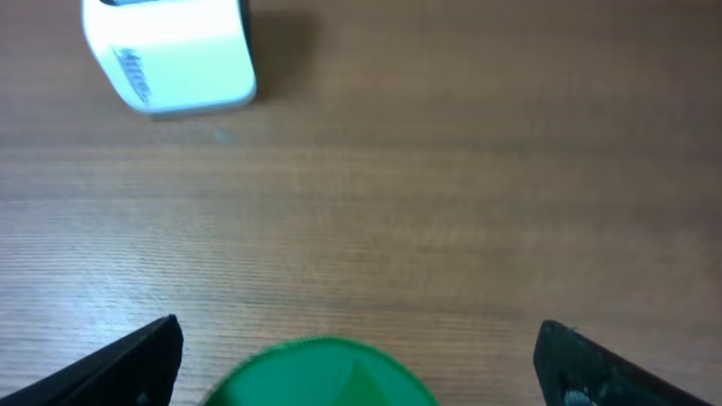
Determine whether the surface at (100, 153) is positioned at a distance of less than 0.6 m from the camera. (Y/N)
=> Y
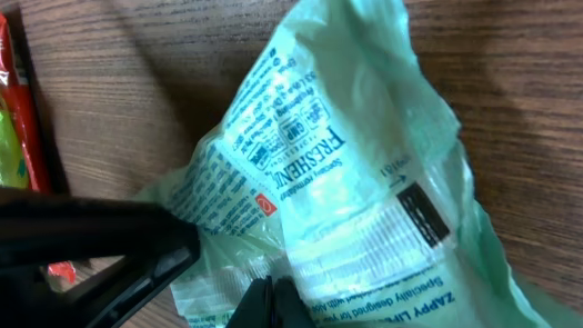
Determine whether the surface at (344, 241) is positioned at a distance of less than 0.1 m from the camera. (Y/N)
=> Y
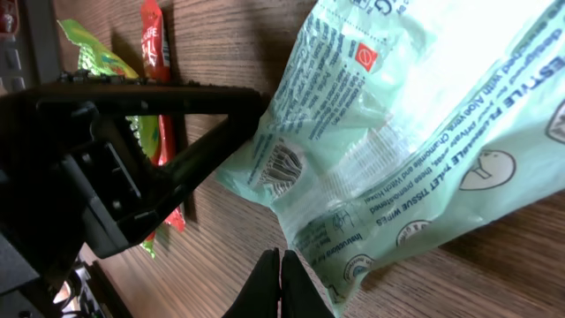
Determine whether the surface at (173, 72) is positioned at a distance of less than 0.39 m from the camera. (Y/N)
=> Y
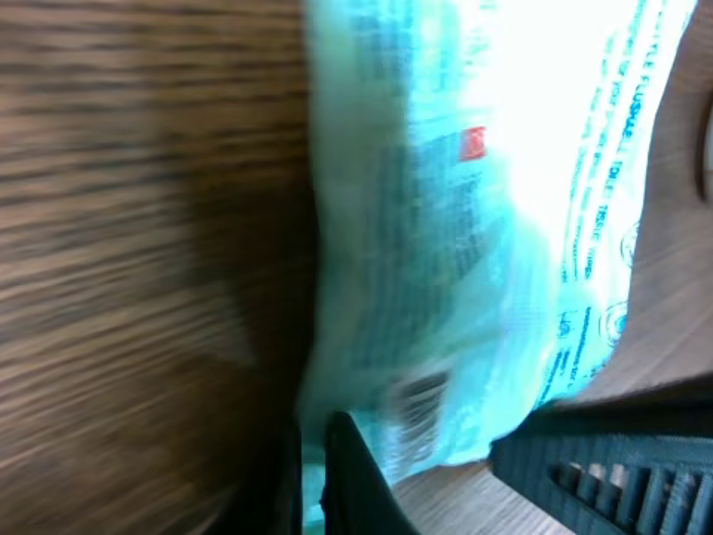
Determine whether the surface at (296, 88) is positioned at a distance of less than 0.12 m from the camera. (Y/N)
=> Y
